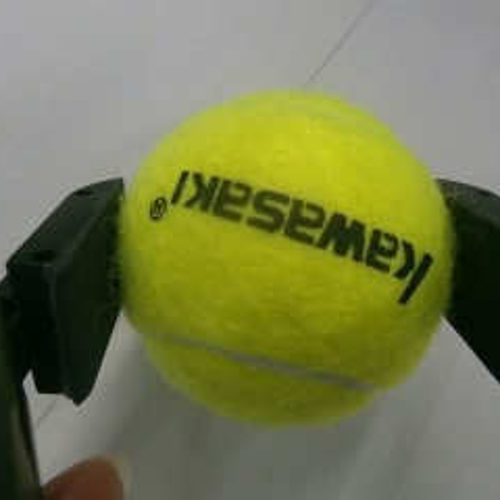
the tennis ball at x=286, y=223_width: 0.07 m
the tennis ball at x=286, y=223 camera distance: 0.08 m
